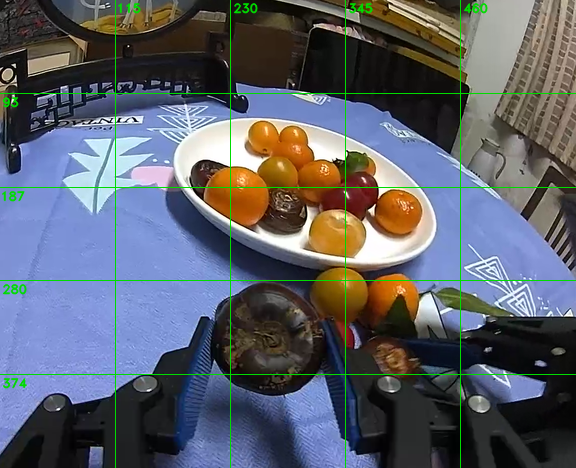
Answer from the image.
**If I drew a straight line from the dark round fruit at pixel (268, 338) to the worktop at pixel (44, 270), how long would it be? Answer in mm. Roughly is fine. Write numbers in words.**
One hundred seventy-five millimetres.

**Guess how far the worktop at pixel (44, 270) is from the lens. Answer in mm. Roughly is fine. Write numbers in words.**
One hundred sixty-six millimetres.

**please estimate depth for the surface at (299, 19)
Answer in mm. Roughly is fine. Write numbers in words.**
One thousand one hundred forty-nine millimetres.

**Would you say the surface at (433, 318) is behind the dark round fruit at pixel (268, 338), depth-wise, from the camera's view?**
Yes.

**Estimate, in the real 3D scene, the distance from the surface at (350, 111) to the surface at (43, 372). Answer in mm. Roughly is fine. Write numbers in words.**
Seven hundred nineteen millimetres.

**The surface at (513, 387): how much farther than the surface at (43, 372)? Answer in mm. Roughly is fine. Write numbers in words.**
Sixty-four millimetres.

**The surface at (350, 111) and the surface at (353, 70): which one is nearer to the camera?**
The surface at (350, 111).

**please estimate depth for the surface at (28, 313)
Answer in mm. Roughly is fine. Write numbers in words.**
One hundred thirty-eight millimetres.

